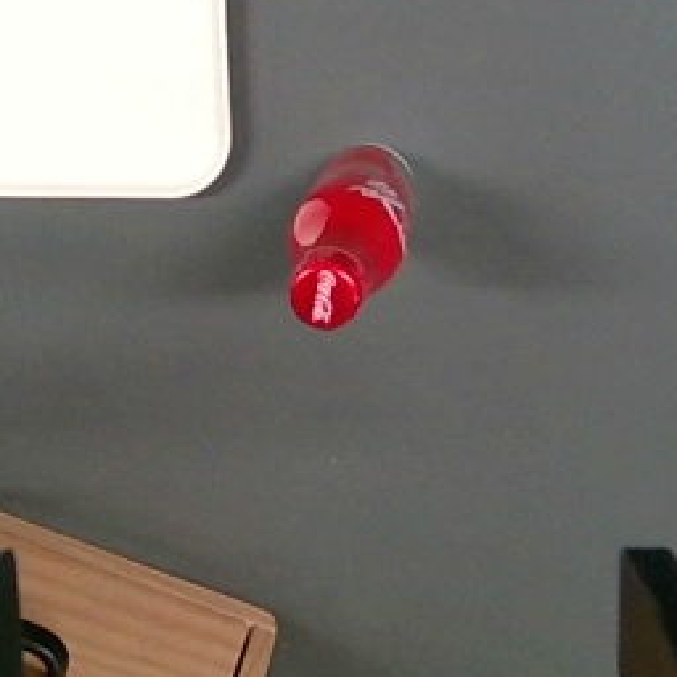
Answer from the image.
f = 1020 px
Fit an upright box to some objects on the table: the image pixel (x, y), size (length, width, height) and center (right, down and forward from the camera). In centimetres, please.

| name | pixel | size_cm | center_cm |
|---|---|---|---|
| red bottle | [350, 231] | [4.6, 4.2, 18.3] | [1.0, -5.8, 46.5] |

